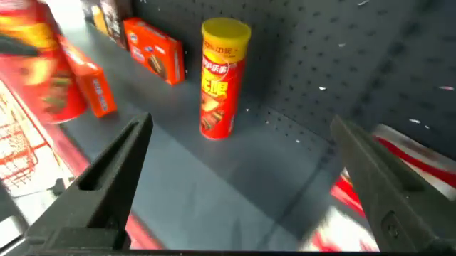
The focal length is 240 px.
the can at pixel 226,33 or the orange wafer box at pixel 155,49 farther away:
orange wafer box
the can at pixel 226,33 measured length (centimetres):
20.4
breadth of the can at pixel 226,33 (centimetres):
5.9
